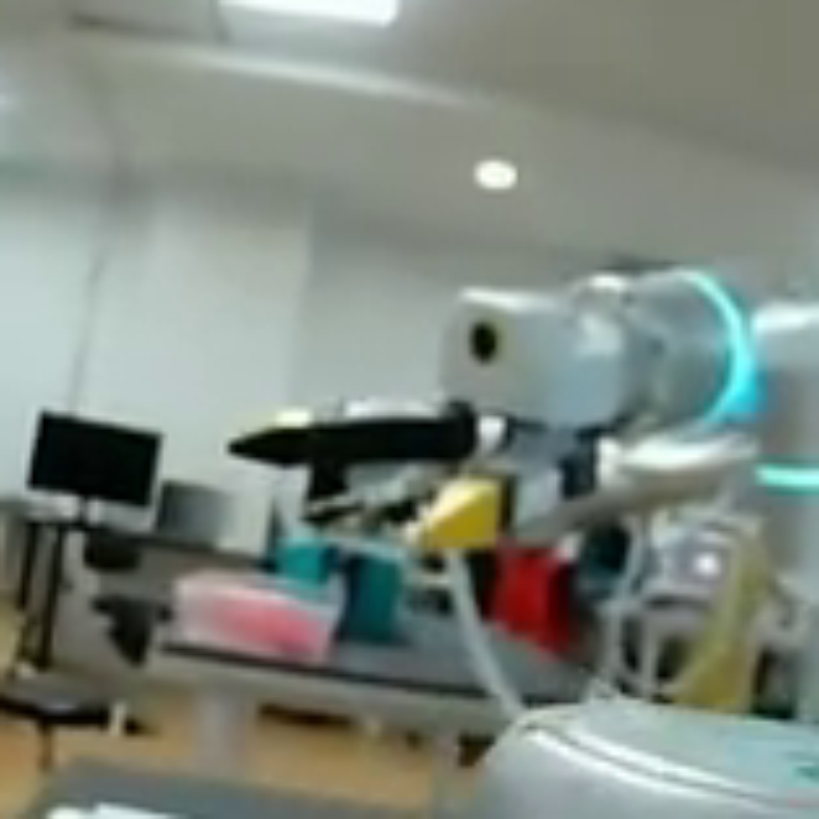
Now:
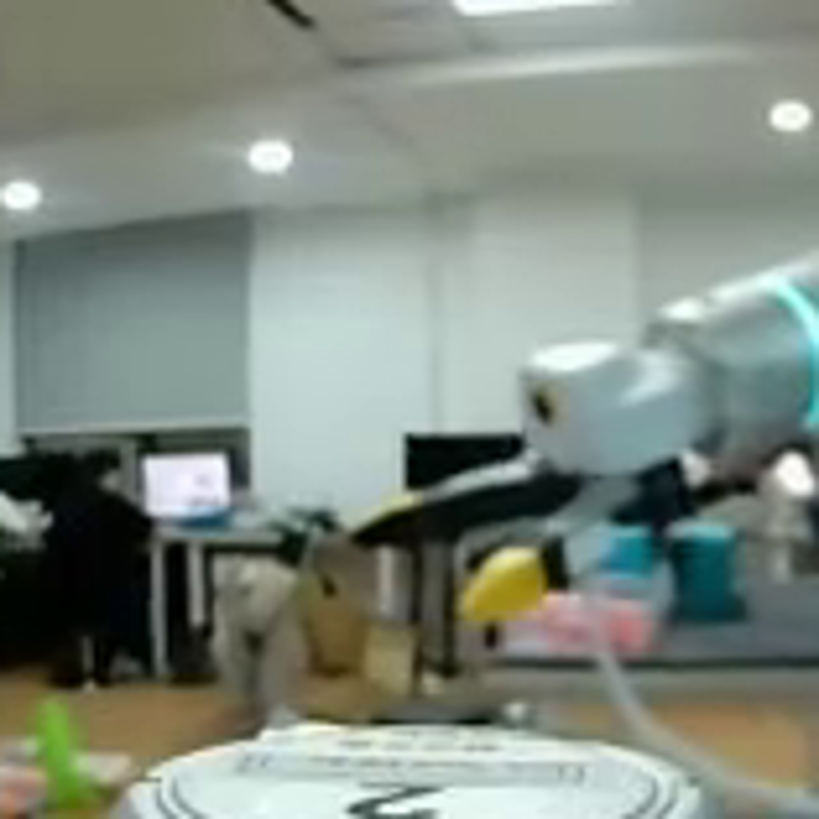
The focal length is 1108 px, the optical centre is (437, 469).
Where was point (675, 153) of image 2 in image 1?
[370, 187]
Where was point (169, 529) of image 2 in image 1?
out of view
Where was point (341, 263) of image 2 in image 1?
[11, 226]
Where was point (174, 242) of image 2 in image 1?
out of view
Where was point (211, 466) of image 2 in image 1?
out of view
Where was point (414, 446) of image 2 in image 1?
[47, 424]
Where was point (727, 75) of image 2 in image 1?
[449, 120]
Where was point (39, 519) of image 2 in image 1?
out of view
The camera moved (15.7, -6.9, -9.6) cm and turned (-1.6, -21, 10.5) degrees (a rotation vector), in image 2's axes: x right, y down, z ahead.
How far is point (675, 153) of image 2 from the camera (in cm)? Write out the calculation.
Same point in image 1: (370, 187)
Lens distortion: too large to triangulate
Depth by eye ~ 480.2 cm
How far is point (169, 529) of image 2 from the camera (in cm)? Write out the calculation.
Same point in image 1: out of view, so can't triangulate
Depth by eye ~ 508.8 cm
